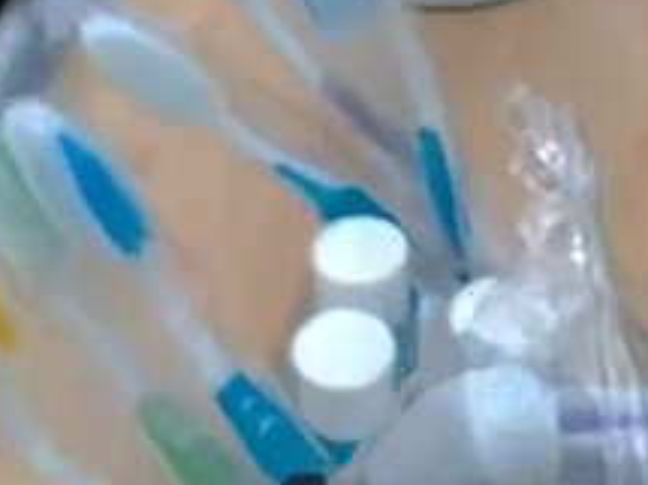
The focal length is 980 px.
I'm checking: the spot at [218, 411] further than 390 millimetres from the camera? No
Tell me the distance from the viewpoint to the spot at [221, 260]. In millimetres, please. Around 360 millimetres.
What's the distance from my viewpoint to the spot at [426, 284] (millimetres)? Around 229 millimetres.
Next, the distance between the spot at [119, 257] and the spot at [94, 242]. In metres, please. Roughly 0.005 metres in a straight line.
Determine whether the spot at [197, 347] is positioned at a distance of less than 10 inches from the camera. Yes
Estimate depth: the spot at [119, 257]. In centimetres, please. That's 15.8 centimetres.
